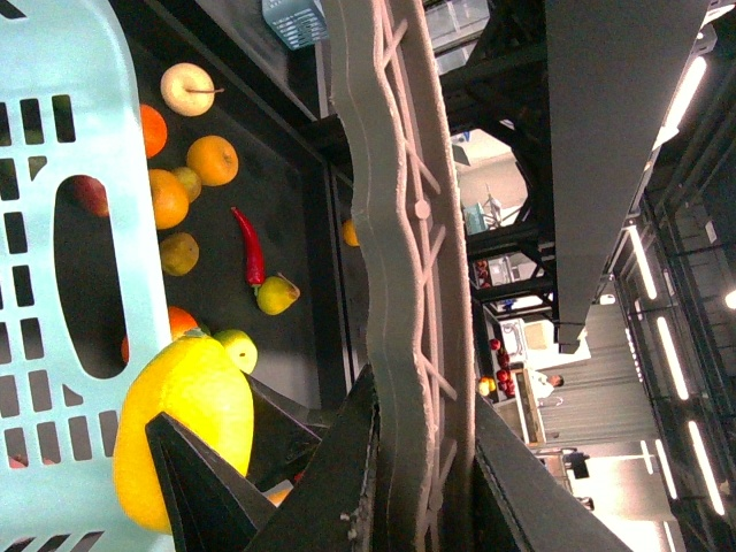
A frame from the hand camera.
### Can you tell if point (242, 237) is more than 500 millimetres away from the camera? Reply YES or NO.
YES

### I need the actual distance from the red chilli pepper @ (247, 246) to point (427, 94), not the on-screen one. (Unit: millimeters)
About 802 millimetres.

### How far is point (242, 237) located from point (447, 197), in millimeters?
Around 815 millimetres.

